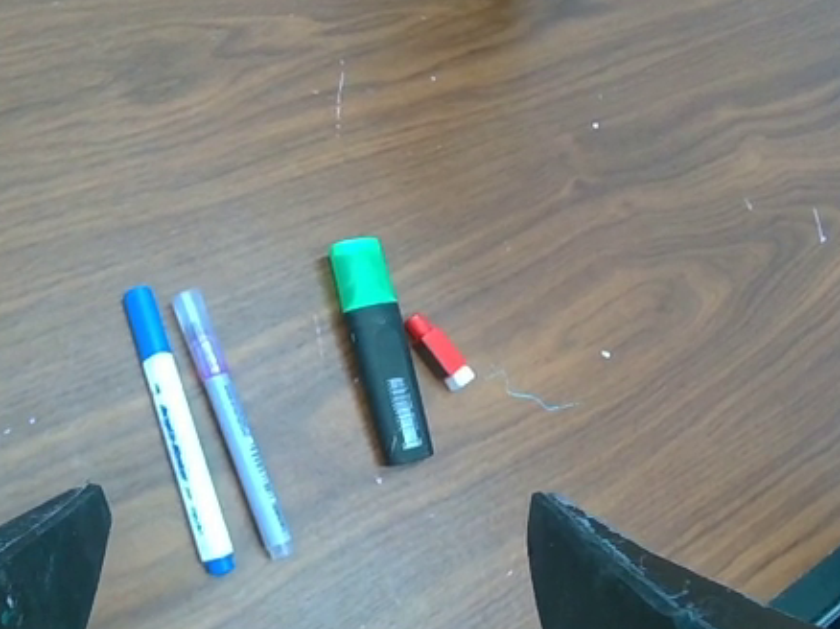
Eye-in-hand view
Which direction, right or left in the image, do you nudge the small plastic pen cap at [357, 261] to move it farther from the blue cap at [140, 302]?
Right.
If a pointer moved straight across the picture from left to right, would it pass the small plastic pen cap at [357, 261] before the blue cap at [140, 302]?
No.
